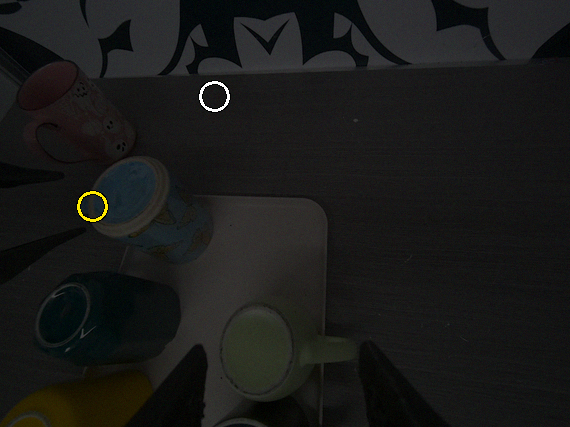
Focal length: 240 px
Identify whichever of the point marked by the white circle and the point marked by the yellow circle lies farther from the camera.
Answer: the point marked by the white circle
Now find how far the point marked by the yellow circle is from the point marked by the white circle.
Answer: approximately 0.292 m
